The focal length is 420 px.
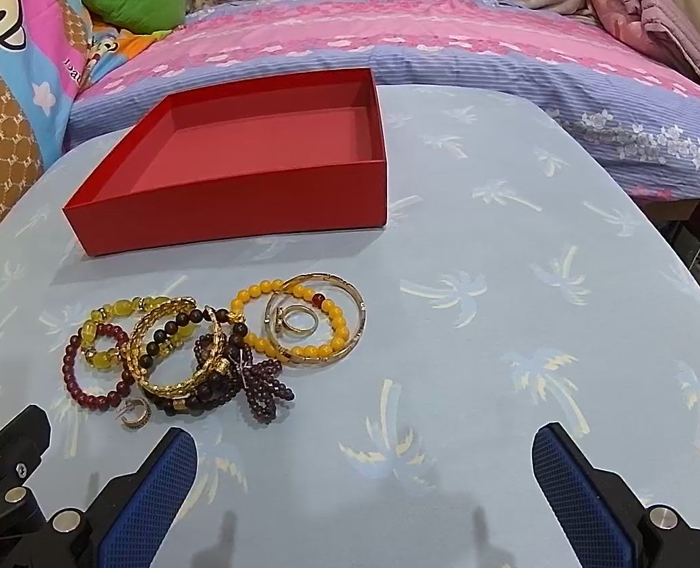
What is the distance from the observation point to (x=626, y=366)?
19.2 cm

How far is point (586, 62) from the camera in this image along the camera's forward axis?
573mm

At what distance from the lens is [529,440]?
0.560 ft

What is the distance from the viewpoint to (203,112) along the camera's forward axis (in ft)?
1.46

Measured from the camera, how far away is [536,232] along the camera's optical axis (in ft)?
0.90

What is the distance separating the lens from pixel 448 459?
0.17 m

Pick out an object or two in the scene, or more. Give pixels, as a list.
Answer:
- thin gold bangle (346, 335)
- orange bead bracelet (287, 321)

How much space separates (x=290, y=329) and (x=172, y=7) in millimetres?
1097

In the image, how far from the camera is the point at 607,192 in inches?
12.36

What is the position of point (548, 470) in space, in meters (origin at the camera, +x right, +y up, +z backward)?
(0.056, -0.052, -0.099)

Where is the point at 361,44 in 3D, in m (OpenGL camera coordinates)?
(0.014, 0.375, -0.577)

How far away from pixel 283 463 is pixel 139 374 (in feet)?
0.31

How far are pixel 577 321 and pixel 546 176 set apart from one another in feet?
0.55

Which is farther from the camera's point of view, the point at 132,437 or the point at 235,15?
the point at 235,15

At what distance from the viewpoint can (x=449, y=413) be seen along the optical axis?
186 millimetres

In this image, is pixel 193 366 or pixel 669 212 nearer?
pixel 193 366

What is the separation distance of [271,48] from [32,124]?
389mm

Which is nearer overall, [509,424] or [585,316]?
[509,424]
